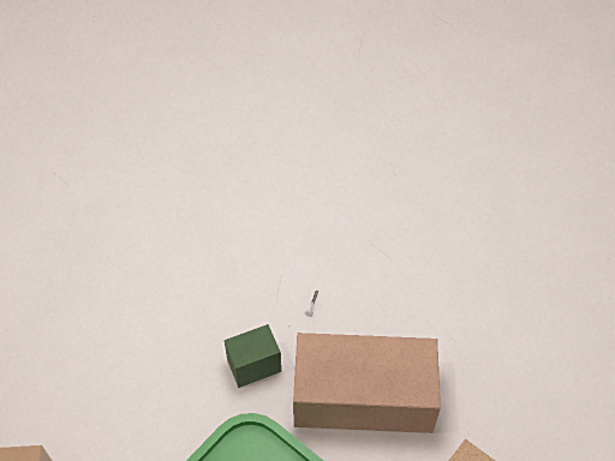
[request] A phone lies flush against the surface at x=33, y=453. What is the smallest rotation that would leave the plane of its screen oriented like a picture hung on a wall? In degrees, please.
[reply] 89°
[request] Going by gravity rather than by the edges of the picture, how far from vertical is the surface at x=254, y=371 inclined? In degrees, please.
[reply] 0°
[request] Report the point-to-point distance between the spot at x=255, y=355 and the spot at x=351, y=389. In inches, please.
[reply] 3 inches
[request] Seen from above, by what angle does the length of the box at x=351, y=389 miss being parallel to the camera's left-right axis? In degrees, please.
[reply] 3°
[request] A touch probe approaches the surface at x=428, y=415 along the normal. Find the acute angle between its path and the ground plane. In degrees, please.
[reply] 0°
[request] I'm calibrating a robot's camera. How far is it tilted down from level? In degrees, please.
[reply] 55°
